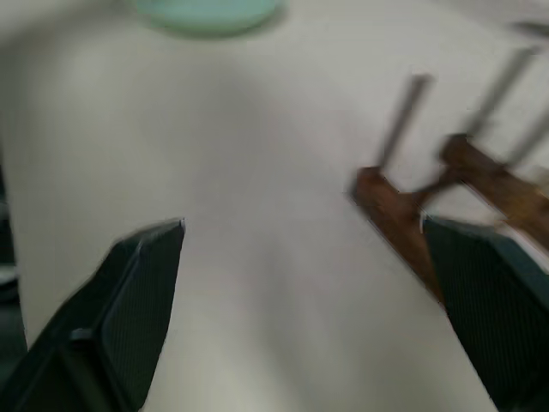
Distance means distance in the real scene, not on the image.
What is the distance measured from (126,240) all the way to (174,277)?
0.89 inches

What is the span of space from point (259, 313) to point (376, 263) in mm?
80

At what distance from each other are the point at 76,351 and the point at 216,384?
0.12 metres

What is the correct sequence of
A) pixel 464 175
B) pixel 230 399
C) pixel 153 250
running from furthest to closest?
1. pixel 464 175
2. pixel 230 399
3. pixel 153 250

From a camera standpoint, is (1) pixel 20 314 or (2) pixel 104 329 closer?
(2) pixel 104 329

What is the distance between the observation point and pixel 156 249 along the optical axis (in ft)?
0.26

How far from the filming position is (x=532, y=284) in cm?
6.2

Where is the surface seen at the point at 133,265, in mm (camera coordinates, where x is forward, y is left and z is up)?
(68, 27, -12)

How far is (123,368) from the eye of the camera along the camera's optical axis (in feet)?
0.21

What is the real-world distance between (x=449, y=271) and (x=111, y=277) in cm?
8.0

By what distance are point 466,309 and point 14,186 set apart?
27.1 centimetres

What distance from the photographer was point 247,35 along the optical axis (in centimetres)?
38.0

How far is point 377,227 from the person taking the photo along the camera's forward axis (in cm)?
22.9

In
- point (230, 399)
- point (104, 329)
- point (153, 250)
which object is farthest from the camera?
point (230, 399)

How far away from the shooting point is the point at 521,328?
6.3cm

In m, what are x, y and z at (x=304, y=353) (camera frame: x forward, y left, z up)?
(0.173, -0.018, -0.076)

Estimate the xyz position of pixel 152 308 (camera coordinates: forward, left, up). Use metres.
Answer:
(0.076, 0.026, -0.023)

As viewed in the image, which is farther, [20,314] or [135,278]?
[20,314]

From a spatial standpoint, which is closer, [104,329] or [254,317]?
[104,329]

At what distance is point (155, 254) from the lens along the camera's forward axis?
7.9cm

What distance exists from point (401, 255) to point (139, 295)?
184mm

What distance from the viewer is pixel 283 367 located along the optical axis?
0.17 metres

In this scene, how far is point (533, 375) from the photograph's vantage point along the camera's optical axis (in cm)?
6.1
